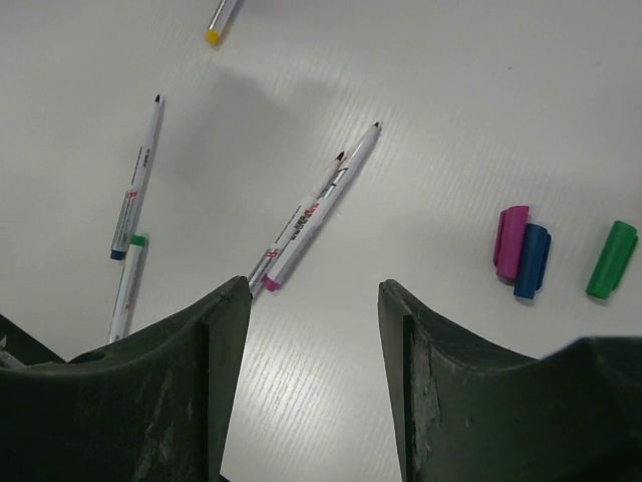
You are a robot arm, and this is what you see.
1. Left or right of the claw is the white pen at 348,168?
I'm going with right.
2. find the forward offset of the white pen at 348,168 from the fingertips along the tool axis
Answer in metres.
Estimated 0.12 metres.
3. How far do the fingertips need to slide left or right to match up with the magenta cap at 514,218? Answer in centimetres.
Close to 11 centimetres right.
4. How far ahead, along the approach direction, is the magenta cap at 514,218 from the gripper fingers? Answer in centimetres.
7 centimetres.
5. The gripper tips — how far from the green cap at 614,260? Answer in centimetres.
About 17 centimetres straight-line.
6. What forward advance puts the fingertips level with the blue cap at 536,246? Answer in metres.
Approximately 0.05 metres.
